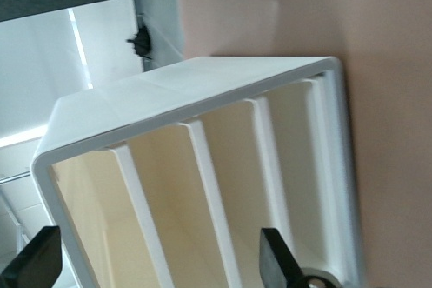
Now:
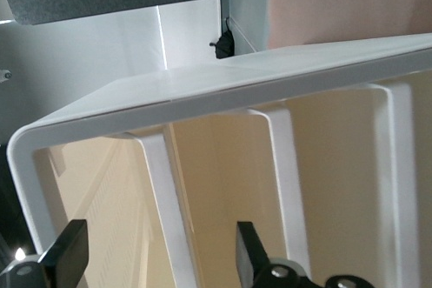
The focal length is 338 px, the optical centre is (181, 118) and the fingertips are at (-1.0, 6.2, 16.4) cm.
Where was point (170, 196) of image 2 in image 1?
[139, 192]
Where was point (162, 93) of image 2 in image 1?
[121, 118]
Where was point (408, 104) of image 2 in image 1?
[267, 111]
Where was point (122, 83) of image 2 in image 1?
[72, 102]
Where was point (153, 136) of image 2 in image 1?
[121, 146]
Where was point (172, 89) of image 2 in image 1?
[126, 113]
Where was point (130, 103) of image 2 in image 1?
[105, 129]
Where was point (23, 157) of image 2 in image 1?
[41, 173]
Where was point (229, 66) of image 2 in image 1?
[156, 85]
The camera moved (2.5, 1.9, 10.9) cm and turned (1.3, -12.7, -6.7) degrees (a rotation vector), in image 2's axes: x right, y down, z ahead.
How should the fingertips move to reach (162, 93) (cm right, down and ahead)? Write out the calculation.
Same point in image 1: (121, 118)
Lens distortion: small
Without the rotation = (121, 118) rotated by (-1.3, 12.7, 6.7) degrees = (196, 123)
Disparity in x = 196 - 162 = 34 px
Pixels from centre = 196 - 181 = 15 px
Depth = (focal length · move right - pixels from centre · move ahead) / disparity = (338 · 2.5 - 15 · 10.9) / 34 = (845 - 163.5) / 34 = 681.5 / 34 = 20.0 cm
Right of the camera = (x - centre x) · depth / focal length = (162 - 181) · 20.0 / 338 = -1.1 cm
Down from the camera = (y - centre y) · depth / focal length = (93 - 118) · 20.0 / 338 = -1.5 cm
From the fingertips = (right, down, depth) - fingertips = (-1.1, -1.5, 20.0) - (-1.0, 6.2, 16.4) = (-0.1, -7.7, 3.6) cm
Would the fingertips close on that exact spot? no
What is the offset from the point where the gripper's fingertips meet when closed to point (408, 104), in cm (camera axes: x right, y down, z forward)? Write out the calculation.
Same point in image 1: (267, 111)
Lens distortion: small
Without the rotation = (267, 111) rotated by (-1.3, 12.7, 6.7) degrees = (353, 134)
Disparity in x = 353 - 408 = -55 px
Pixels from centre = 353 - 181 = 172 px
Depth = (focal length · move right - pixels from centre · move ahead) / disparity = (338 · 2.5 - 172 · 10.9) / (-55) = (845 - 1874.8) / (-55) = -1029.8 / (-55) = 18.7 cm
Right of the camera = (x - centre x) · depth / focal length = (408 - 181) · 18.7 / 338 = 12.6 cm
Down from the camera = (y - centre y) · depth / focal length = (104 - 118) · 18.7 / 338 = -0.8 cm
From the fingertips = (right, down, depth) - fingertips = (12.6, -0.8, 18.7) - (-1.0, 6.2, 16.4) = (13.6, -7.0, 2.3) cm
Would the fingertips close on that exact spot? no
